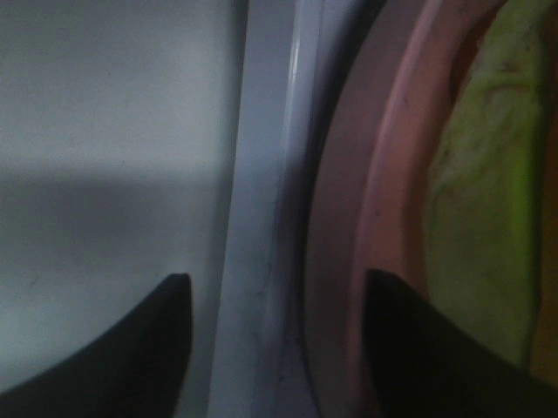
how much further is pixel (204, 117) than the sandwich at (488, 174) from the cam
approximately 2.6 cm
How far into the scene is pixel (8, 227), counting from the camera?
approximately 13.0 cm
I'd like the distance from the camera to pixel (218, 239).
approximately 16.7 cm
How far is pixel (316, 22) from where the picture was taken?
approximately 11.8 cm
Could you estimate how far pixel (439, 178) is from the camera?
approximately 13.2 cm
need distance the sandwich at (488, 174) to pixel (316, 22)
approximately 6.8 cm
